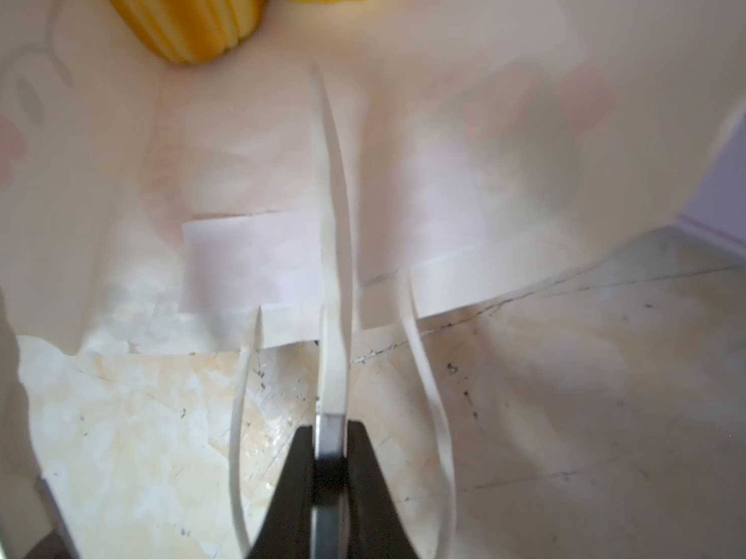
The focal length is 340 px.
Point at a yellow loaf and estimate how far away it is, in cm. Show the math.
Position in the image: (188, 4)
Edge pixels: (116, 11), (261, 11)
Size in the image = 261 - 116 = 145 px
Actual size ~ 7.0 cm
Depth = focal length * actual size / size in the image = 340 * 7.0 / 145 = 16.4 cm
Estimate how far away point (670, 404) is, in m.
0.113
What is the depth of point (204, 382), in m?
0.172
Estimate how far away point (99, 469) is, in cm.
18.2
